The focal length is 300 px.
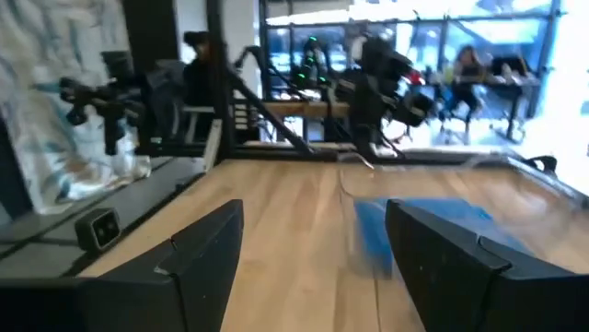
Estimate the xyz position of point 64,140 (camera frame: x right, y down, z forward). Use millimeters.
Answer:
(-1943, -222, 2506)

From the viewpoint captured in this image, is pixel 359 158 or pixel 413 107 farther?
pixel 359 158

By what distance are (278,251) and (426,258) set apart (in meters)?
0.343

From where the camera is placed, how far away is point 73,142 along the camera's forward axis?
2538mm

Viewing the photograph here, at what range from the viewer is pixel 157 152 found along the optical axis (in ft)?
2.804

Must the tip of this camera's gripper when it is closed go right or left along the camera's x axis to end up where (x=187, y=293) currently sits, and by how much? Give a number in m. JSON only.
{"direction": "left", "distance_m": 0.033}

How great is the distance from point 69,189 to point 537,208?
125.53 inches

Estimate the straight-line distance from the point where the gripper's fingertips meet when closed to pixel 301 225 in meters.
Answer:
0.370

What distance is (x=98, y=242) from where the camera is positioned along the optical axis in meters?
0.400

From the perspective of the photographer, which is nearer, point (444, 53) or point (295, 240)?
point (295, 240)

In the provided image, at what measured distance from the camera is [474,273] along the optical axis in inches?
2.47

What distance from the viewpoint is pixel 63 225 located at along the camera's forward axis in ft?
7.152

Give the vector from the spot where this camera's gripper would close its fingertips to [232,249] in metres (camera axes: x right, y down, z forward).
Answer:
(-0.029, 0.007, -0.018)

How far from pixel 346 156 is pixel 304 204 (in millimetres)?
266

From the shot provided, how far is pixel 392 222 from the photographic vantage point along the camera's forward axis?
0.100 m

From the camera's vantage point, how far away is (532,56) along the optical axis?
3011 mm

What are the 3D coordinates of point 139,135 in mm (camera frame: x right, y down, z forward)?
(-434, -89, 833)

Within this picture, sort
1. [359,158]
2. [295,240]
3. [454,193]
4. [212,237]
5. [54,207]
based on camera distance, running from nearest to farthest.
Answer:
[212,237] < [295,240] < [454,193] < [359,158] < [54,207]

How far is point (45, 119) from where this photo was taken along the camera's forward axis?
2.390 metres

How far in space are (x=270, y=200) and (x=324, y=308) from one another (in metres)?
0.269

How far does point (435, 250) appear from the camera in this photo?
0.076 m

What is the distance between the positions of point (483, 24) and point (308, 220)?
3.492 m

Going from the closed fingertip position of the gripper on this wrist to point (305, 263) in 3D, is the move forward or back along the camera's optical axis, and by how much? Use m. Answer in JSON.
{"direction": "forward", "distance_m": 0.274}

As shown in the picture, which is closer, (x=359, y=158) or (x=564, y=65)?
(x=359, y=158)

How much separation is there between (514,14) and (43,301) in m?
3.933

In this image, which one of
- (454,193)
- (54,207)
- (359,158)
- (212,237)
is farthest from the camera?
(54,207)

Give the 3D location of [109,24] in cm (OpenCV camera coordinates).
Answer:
(-101.5, -78.2, 162.8)
